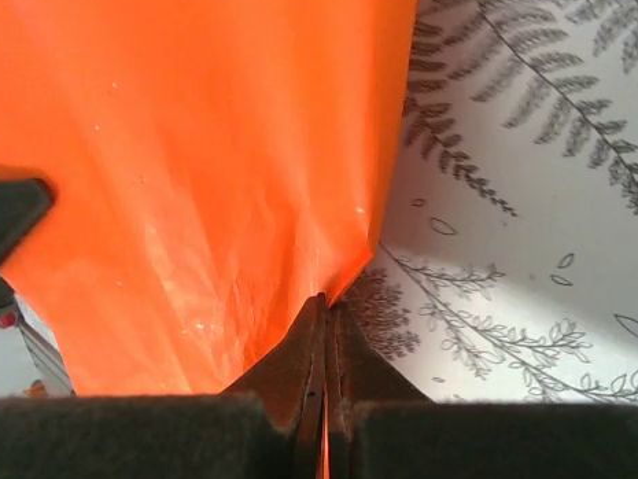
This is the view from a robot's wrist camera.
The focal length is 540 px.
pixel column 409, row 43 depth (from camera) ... 12.5 centimeters.
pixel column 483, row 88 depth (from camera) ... 12.1 centimeters.
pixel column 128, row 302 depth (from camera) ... 24.0 centimeters.
